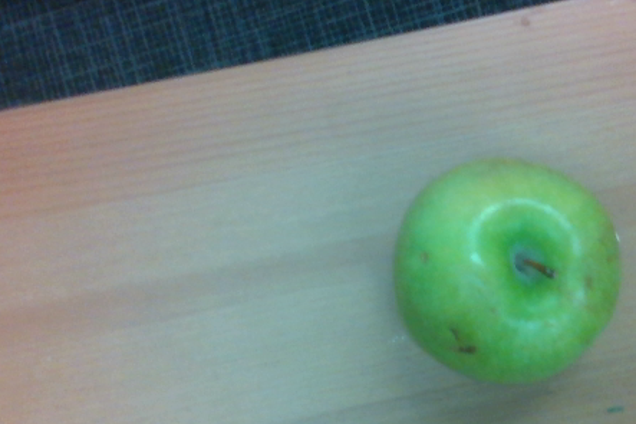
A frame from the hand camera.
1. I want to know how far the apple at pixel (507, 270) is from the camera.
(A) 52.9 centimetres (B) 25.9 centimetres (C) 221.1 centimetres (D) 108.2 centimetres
B
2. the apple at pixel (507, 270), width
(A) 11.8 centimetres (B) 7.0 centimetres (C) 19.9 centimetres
B
